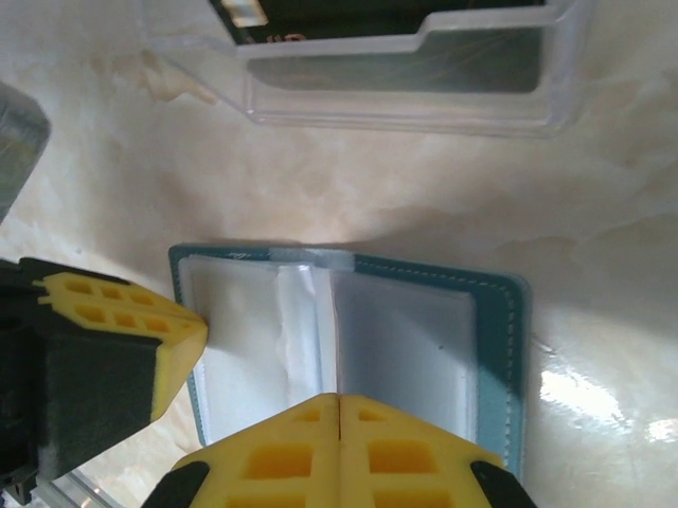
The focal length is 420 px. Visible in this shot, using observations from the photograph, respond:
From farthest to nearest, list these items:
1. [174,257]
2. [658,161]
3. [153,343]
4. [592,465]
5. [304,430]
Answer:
[174,257]
[153,343]
[592,465]
[658,161]
[304,430]

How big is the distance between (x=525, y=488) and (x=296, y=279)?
0.342 feet

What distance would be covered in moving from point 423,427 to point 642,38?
3.96 inches

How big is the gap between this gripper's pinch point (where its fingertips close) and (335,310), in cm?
6.1

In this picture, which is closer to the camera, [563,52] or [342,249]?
[563,52]

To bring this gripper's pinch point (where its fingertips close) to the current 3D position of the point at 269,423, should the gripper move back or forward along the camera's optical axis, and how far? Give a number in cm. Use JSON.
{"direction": "back", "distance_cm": 1.7}

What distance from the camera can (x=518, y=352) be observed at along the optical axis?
0.12 m

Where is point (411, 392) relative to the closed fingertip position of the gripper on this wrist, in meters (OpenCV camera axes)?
(0.024, 0.011, 0.050)

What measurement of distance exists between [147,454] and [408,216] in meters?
0.22

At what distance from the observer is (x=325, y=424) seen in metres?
0.07

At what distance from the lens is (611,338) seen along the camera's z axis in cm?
11.3

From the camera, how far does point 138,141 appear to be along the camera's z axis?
188mm

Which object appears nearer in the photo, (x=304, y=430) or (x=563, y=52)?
(x=304, y=430)

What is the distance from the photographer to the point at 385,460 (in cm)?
7.1

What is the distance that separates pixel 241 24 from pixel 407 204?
7.1 centimetres

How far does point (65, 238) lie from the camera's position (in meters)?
0.24

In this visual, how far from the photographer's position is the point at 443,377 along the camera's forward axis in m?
0.14

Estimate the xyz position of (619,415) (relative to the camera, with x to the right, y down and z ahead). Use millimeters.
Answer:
(79, 44, 116)

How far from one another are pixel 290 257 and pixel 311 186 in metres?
0.03

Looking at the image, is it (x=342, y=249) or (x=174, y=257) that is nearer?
(x=342, y=249)

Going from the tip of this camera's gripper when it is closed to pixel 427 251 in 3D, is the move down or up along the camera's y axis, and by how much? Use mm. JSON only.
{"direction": "up", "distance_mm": 38}

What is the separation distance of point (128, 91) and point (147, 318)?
103mm

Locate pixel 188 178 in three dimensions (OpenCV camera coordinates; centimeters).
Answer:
(-6.5, -3.4, 17.8)

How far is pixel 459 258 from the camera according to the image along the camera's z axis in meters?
0.13

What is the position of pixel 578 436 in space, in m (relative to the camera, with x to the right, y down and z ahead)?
(0.072, 0.053, 0.123)

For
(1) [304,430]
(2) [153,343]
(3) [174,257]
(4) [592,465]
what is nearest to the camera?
(1) [304,430]

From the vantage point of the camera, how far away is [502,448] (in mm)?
134
